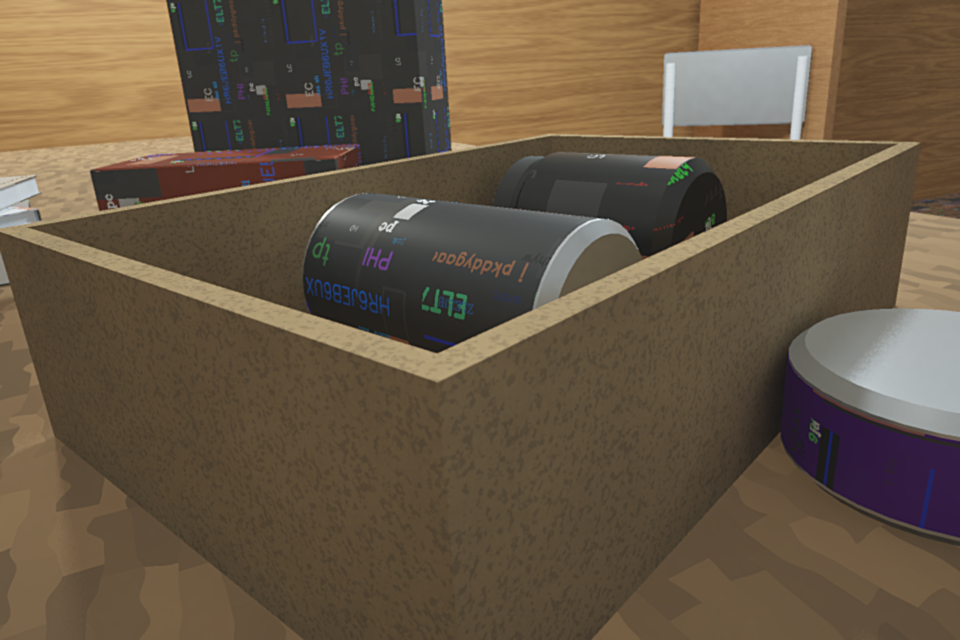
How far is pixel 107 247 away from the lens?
243mm

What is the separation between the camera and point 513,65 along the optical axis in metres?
2.79

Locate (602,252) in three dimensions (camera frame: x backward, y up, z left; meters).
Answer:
(-0.216, 0.021, -0.038)

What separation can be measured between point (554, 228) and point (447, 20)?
8.731 feet

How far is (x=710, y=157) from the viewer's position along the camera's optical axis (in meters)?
0.36

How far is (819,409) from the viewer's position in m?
0.18

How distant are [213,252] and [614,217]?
0.555 feet

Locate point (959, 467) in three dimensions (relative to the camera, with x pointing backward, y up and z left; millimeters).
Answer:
(-160, -34, -110)

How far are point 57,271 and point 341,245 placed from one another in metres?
0.10

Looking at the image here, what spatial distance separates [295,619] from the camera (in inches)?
5.98

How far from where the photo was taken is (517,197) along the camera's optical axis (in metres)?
0.35

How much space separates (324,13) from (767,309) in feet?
1.11

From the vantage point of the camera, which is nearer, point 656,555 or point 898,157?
point 656,555

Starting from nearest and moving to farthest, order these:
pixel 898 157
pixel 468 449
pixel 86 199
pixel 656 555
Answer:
1. pixel 468 449
2. pixel 656 555
3. pixel 898 157
4. pixel 86 199

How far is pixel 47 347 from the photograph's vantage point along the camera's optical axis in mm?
221

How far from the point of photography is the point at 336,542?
12.9 centimetres

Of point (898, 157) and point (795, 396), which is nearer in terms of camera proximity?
point (795, 396)

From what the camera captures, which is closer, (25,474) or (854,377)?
(854,377)

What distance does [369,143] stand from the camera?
440mm

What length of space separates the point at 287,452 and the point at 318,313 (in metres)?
0.15

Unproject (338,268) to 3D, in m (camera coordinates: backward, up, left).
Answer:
(-0.260, 0.019, 0.053)

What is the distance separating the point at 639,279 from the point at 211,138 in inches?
16.02

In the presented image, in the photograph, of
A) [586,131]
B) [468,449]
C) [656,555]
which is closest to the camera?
[468,449]
